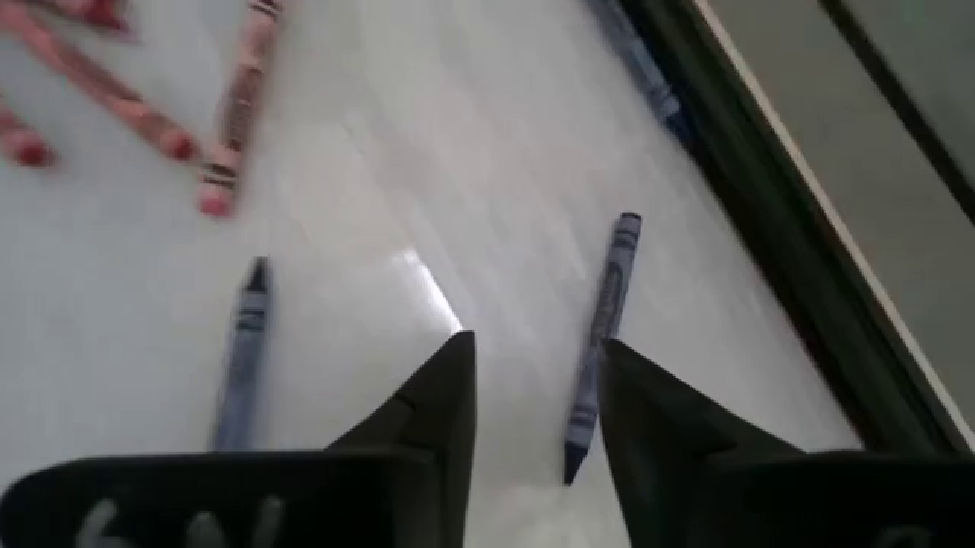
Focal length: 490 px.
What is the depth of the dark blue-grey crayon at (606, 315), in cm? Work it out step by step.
True span ≈ 9.9 cm
Edges: (567, 484), (631, 213)
Apparent span = sqrt((631 - 567)^2 + (484 - 213)^2) = 278 px
Depth = focal length * true span / apparent span = 490 * 9.9 / 278 = 17.4 cm
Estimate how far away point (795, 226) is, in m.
0.182
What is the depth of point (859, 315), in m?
0.176
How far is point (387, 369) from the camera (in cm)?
16.3
